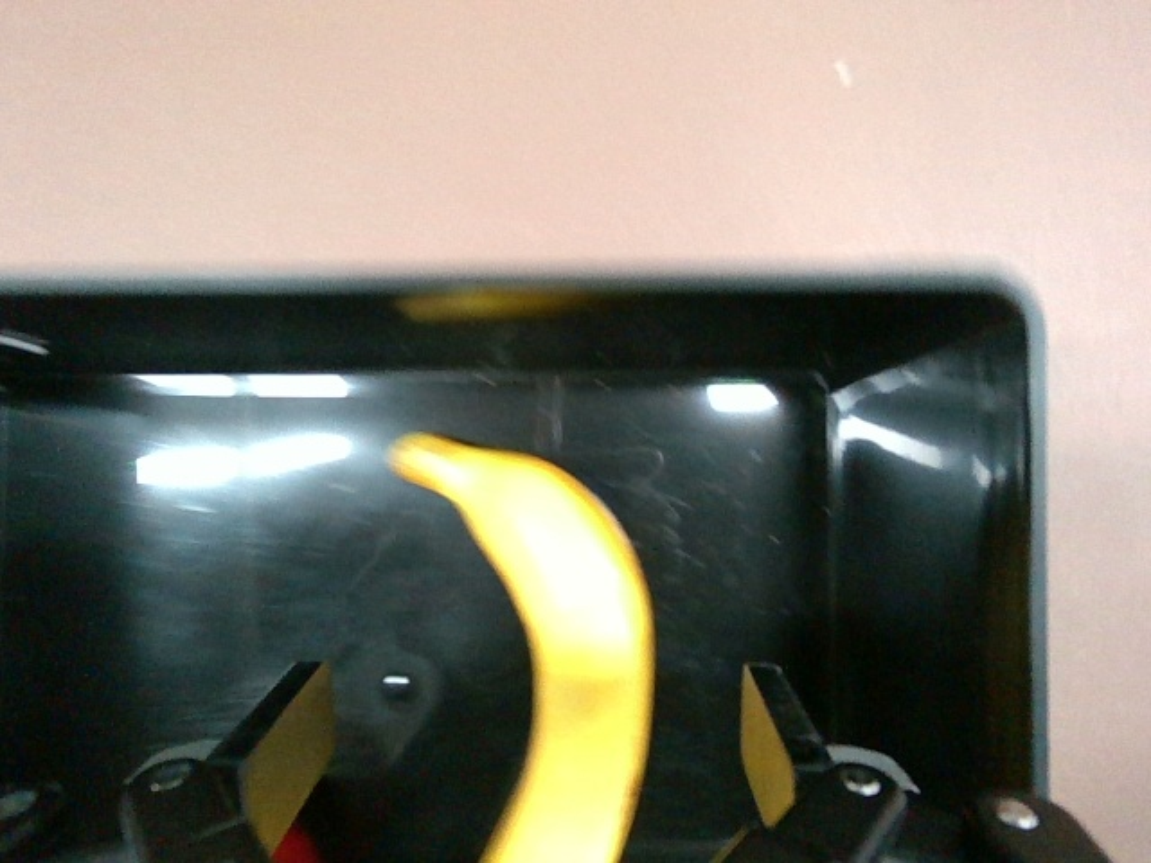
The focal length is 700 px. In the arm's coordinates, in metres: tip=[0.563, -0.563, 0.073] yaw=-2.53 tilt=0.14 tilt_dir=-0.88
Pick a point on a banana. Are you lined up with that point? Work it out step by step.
Banana: at (565, 561)
Spot straight below the gripper: (547, 662)
Error right in the image ≈ 0.005 m
Error up in the image ≈ 0.028 m
Image right, in the arm's axes = (cos(yaw), sin(yaw)) = (cos(-2.53), sin(-2.53)) = (-0.819, -0.574)
Image up, in the arm's axes = (-sin(yaw), cos(yaw)) = (0.574, -0.819)
Move = error right × image right + error up × image up = 0.005 × (-0.819, -0.574) + 0.028 × (0.574, -0.819) = (0.012, -0.026) m
New position = tip + move = (0.563, -0.563) + (0.012, -0.026) = (0.575, -0.589) m
Distance to move = √(0.012² + (-0.026)²) = 0.029 m
Lined up (within 0.02 m)? 0.029 ≥ 0.02, so no
